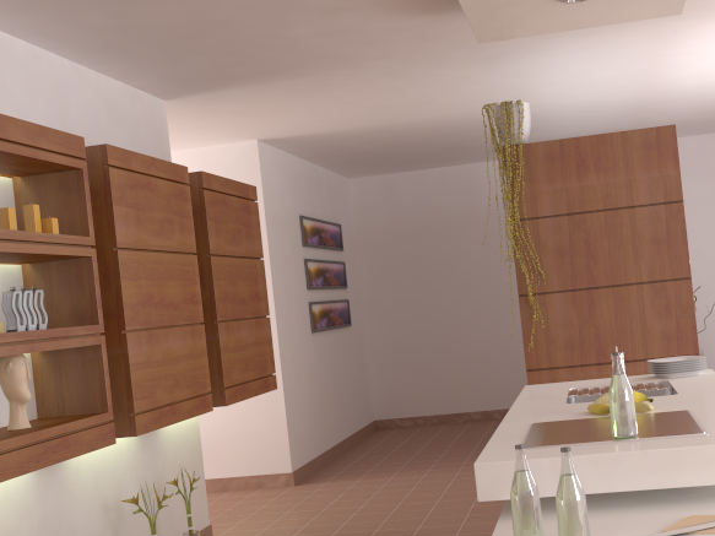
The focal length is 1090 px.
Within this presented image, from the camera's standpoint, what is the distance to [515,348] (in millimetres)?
10422

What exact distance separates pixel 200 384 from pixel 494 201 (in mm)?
5802

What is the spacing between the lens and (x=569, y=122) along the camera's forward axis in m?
8.49

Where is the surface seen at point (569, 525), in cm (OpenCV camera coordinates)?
(46, 56, 233)

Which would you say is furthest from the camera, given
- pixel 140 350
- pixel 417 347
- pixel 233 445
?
pixel 417 347

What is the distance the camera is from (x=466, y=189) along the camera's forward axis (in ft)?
34.6

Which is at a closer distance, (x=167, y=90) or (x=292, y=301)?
(x=167, y=90)

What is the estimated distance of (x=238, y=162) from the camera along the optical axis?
25.9ft

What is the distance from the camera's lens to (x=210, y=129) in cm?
726

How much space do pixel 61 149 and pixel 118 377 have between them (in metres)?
0.97

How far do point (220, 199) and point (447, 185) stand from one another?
16.7 feet

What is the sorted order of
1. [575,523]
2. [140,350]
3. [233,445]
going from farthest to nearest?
[233,445]
[140,350]
[575,523]

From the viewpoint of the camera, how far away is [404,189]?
421 inches

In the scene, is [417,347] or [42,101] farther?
[417,347]

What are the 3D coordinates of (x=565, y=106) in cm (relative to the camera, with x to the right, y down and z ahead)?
(148, -115, 772)

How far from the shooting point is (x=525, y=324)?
5.74 meters

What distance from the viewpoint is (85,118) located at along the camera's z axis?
17.0ft

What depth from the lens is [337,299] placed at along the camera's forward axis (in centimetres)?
975

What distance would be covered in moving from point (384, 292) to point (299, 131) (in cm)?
330

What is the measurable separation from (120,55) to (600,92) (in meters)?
3.52

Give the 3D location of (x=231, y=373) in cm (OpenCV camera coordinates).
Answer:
(-65, 55, 565)

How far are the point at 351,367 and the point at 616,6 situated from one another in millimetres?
5925

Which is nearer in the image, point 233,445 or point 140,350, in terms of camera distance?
point 140,350
